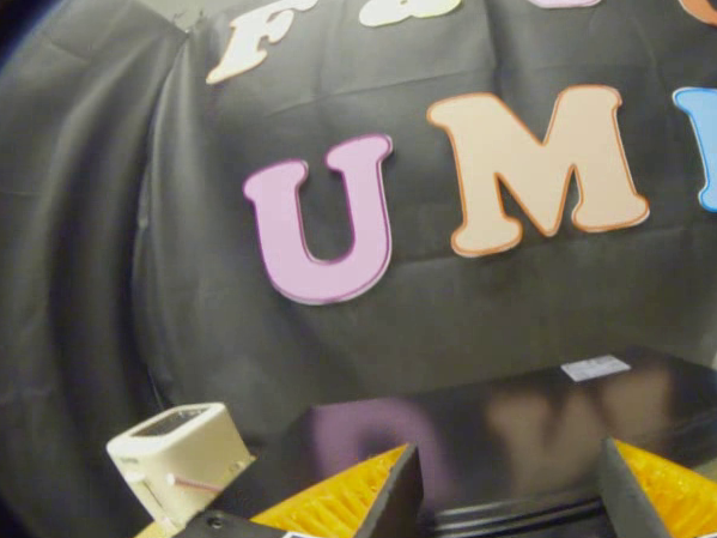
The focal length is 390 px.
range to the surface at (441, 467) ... 168 mm.
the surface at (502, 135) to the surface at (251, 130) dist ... 503 mm.
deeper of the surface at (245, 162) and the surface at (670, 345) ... The surface at (245, 162).
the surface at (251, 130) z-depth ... 759 mm.
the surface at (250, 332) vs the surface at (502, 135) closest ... The surface at (502, 135).
